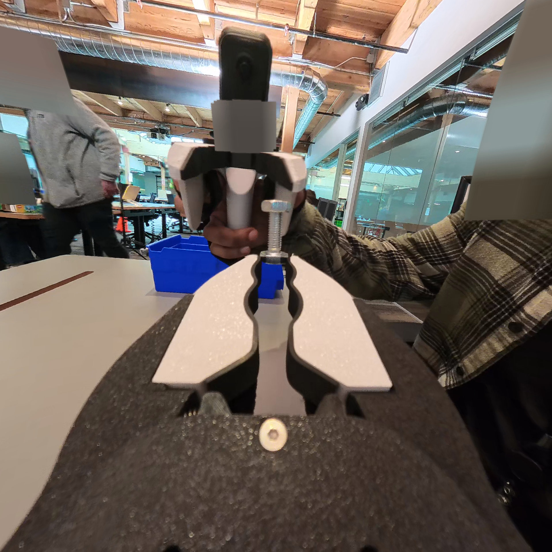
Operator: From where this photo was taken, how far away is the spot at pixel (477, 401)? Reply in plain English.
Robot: The spot at pixel (477, 401) lies at roughly 11.6 inches from the camera.
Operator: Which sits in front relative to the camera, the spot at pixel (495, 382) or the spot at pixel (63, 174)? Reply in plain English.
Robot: Measured from the camera, the closer of the spot at pixel (495, 382) and the spot at pixel (63, 174) is the spot at pixel (495, 382).
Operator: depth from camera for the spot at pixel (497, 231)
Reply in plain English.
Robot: The distance from the camera to the spot at pixel (497, 231) is 11.7 inches.
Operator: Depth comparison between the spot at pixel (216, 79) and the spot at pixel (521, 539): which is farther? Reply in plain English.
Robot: Of the spot at pixel (216, 79) and the spot at pixel (521, 539), the more remote from the camera is the spot at pixel (216, 79).
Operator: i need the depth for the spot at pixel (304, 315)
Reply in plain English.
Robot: Seen from the camera, the spot at pixel (304, 315) lies at a depth of 3.4 inches.
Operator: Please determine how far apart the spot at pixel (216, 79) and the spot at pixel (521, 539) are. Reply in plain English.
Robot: The straight-line distance between the spot at pixel (216, 79) and the spot at pixel (521, 539) is 186.1 inches.
